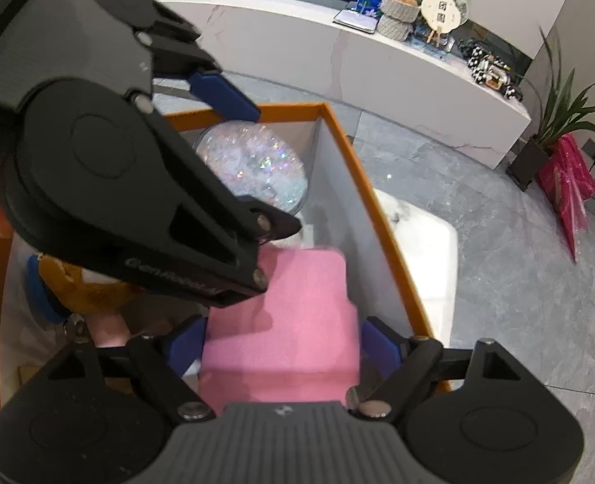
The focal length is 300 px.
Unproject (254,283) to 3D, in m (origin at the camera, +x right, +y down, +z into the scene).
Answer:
(-0.014, 0.013, 0.098)

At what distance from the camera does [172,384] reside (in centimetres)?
6.5

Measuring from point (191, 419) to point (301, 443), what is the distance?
0.076 feet

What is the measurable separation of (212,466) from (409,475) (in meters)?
0.033

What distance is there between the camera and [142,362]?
0.073 meters

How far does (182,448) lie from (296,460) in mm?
20

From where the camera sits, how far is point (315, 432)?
49 millimetres

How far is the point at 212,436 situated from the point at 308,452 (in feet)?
0.059

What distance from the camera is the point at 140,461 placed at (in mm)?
37

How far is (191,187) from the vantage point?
0.086 m

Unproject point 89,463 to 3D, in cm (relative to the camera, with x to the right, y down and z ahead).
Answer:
(-3.6, 3.8, 3.3)

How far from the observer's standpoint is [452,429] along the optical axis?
4.6 centimetres

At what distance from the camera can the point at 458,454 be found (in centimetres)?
3.9

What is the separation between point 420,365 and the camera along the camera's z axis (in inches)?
2.98
